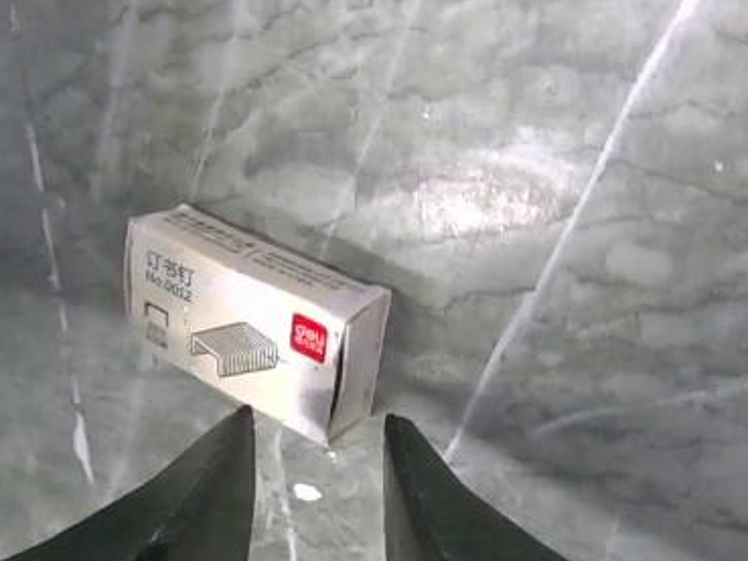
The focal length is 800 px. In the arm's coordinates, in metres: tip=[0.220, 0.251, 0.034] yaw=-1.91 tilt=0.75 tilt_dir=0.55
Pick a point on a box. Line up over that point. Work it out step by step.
Box: pixel (282, 333)
Spot straight below the gripper: (337, 419)
Gap right in the image ~ -0.012 m
Gap up in the image ~ 0.016 m
Image right, in the arm's axes = (cos(yaw), sin(yaw)) = (cos(-1.91), sin(-1.91)) = (-0.333, -0.943)
Image up, in the arm's axes = (-sin(yaw), cos(yaw)) = (0.943, -0.333)
Move = gap right * image right + gap up * image up = -0.012 * (-0.333, -0.943) + 0.016 * (0.943, -0.333) = (0.019, 0.006) m
Goal = tip + move = (0.220, 0.251) + (0.019, 0.006) = (0.239, 0.257) m
Distance to move = sqrt(0.019**2 + 0.006**2) = 0.01992 m
Lined up already (within 0.02 m)? 0.01992 < 0.02, so yes
